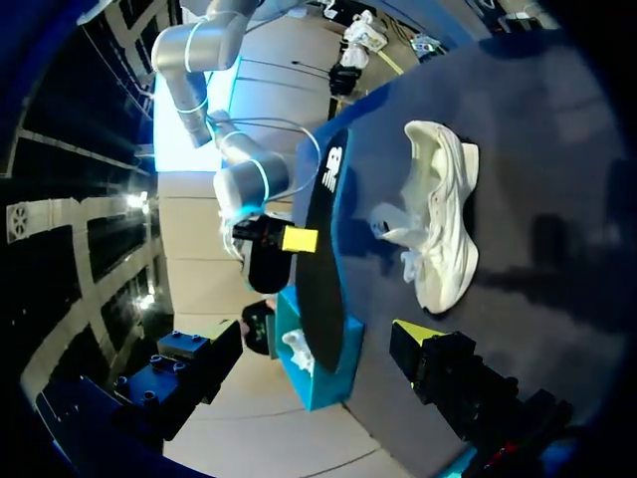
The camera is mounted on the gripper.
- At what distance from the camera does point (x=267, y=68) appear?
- 1.68 m
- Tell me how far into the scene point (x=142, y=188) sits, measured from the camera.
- 4.00 m
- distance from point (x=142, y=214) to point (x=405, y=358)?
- 6.33 m
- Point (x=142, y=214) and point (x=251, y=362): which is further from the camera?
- Point (x=142, y=214)
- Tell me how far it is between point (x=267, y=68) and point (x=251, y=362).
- 3.45 m
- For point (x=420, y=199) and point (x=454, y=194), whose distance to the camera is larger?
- Point (x=420, y=199)
